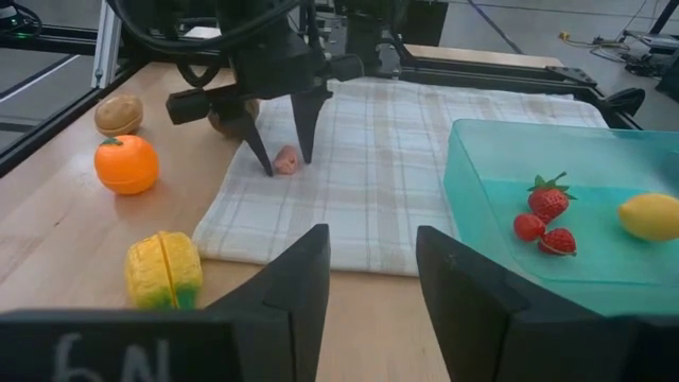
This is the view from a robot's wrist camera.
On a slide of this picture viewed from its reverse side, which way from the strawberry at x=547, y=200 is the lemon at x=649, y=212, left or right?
left

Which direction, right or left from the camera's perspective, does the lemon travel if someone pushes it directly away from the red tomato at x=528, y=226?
right

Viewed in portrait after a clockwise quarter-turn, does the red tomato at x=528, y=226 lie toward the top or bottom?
bottom

